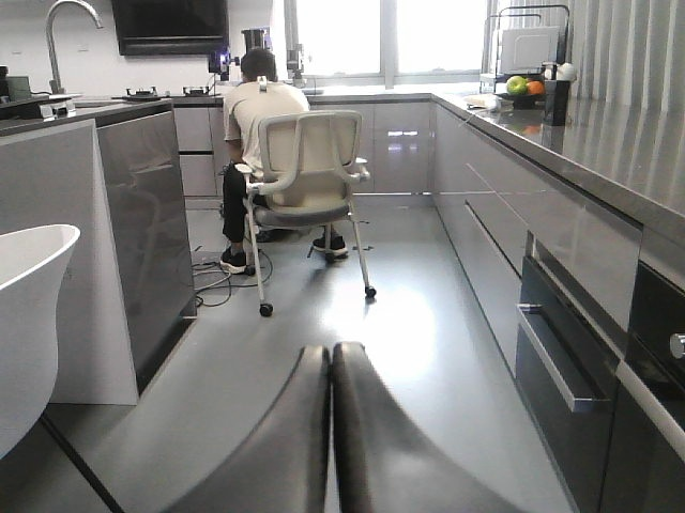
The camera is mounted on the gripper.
Please determine how far apart the chair at (305, 160) and the seated person at (258, 102) are. Use a full sentence.
The vector from the chair at (305, 160) to the seated person at (258, 102) has a length of 0.44m.
Which is the far one, the chair at (305, 160) or the spot at (567, 375)? Use a full sentence.
For the chair at (305, 160) versus the spot at (567, 375), the deeper object is the chair at (305, 160).
How far from the camera would you say the spot at (161, 220) is? Use a full sentence.
In this image, the depth of the spot at (161, 220) is roughly 1.94m.
Range to the seated person at (258, 102)? Use a full sentence.
The camera is separated from the seated person at (258, 102) by 2.40m.
Which is farther from the spot the photo was taken from, the spot at (307, 204) or the spot at (153, 422)? Use a full sentence.
In terms of distance to the camera, between the spot at (307, 204) and the spot at (153, 422) the larger belongs to the spot at (307, 204).
Find out if the spot at (300, 226) is farther than 1m from the camera
True or false?
true
ok so the spot at (324, 421) and the spot at (174, 424), which one is further away from the camera in this shot
Use a full sentence.
Comparing how far the spot at (324, 421) and the spot at (174, 424) are from the camera, the farther is the spot at (174, 424).
